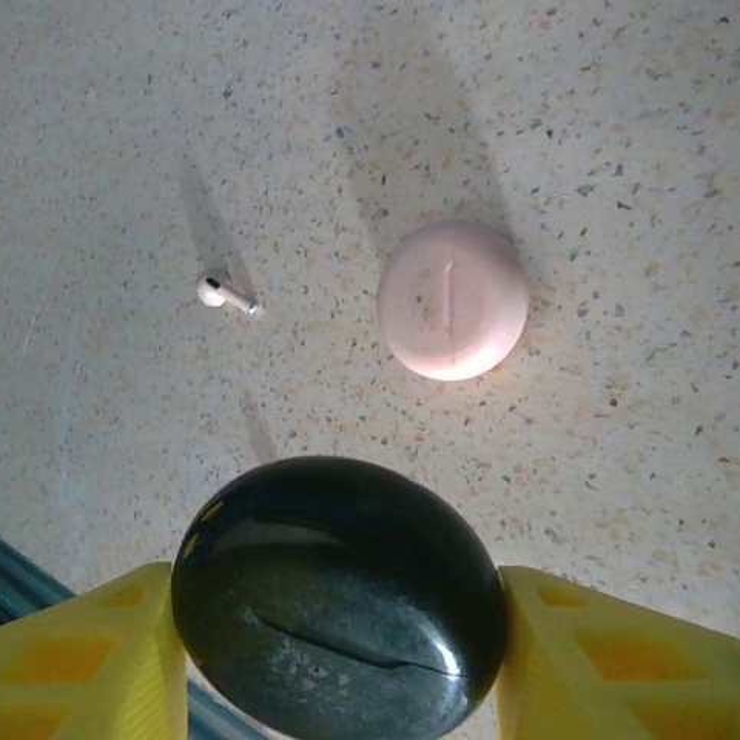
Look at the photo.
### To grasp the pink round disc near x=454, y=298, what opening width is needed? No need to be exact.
~5 centimetres.

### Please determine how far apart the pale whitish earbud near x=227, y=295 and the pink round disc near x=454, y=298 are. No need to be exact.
~11 centimetres.

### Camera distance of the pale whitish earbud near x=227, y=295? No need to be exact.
~26 centimetres.

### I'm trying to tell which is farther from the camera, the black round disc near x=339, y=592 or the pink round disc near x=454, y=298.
The pink round disc.

